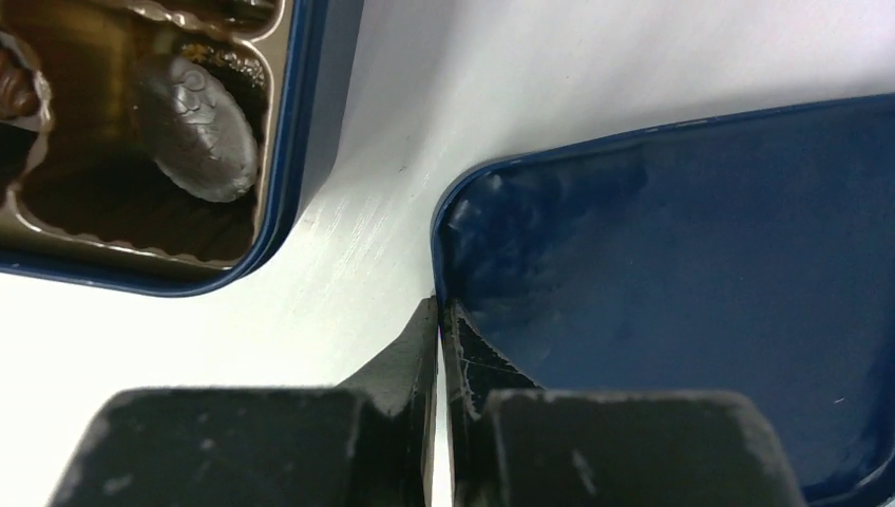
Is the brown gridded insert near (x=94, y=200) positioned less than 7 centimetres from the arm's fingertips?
No.
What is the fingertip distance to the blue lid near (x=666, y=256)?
Around 7.7 centimetres.
